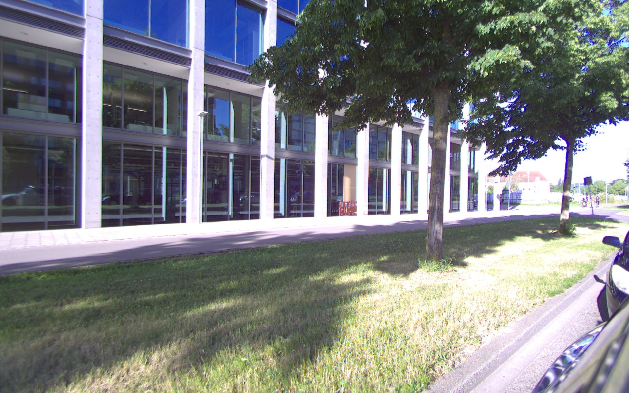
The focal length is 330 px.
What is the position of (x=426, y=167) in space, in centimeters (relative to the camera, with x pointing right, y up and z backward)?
(930, 197, -2606)

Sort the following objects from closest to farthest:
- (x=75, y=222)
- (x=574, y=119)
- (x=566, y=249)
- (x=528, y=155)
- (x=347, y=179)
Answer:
(x=566, y=249)
(x=574, y=119)
(x=75, y=222)
(x=528, y=155)
(x=347, y=179)

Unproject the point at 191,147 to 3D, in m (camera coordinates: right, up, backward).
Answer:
(-5.06, 1.86, -13.84)

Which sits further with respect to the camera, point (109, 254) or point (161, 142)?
point (161, 142)

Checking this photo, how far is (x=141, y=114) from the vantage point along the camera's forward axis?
2411 centimetres

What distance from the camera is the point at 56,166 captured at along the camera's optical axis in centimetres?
1251

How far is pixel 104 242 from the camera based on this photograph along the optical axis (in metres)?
8.95

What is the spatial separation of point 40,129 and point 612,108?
65.5 ft

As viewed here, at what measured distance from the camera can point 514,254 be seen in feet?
25.4

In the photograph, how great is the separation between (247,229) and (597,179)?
25890mm

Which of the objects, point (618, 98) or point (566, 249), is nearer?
point (566, 249)

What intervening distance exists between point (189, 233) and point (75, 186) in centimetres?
590

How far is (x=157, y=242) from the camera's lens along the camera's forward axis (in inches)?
354

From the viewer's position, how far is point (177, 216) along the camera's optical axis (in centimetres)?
1724

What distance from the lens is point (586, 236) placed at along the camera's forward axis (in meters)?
11.3

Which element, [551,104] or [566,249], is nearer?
[566,249]

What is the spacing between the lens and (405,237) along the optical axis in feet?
35.3

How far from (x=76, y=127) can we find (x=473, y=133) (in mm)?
16306

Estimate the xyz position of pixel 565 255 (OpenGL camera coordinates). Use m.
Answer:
(6.06, -1.44, -7.72)

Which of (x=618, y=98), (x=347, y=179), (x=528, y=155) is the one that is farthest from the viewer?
(x=347, y=179)

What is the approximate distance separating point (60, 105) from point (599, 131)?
838 inches

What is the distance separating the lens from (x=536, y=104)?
11.5 metres

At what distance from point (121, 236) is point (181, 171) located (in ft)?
20.3
